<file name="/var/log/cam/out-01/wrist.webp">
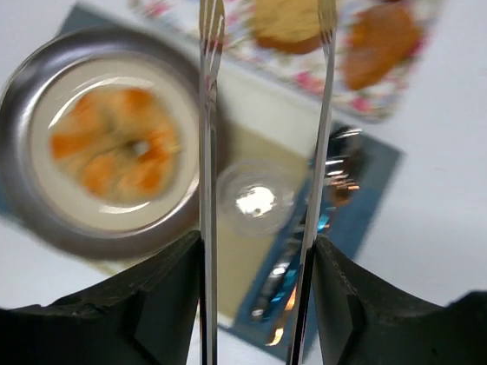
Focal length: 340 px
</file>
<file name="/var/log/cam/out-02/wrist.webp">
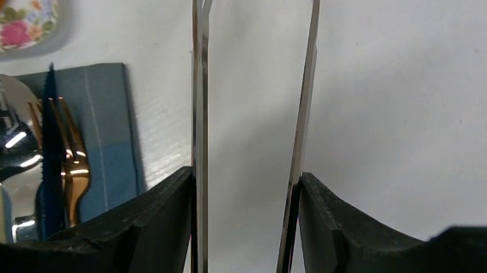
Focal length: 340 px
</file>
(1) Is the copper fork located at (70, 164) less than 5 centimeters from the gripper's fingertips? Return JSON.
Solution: {"result": false}
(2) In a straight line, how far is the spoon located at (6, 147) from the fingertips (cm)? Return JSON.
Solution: {"result_cm": 12.9}
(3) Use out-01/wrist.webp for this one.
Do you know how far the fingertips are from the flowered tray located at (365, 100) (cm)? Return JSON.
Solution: {"result_cm": 25.4}
